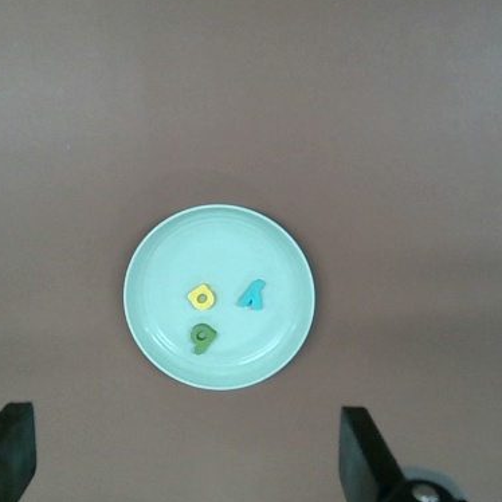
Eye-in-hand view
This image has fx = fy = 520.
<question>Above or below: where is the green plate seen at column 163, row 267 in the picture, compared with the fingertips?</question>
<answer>above</answer>
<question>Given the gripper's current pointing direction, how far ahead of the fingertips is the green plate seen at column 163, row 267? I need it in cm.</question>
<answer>~39.0cm</answer>
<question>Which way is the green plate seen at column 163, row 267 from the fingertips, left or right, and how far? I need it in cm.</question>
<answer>left 5.3cm</answer>
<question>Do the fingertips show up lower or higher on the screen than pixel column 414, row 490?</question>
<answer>higher</answer>
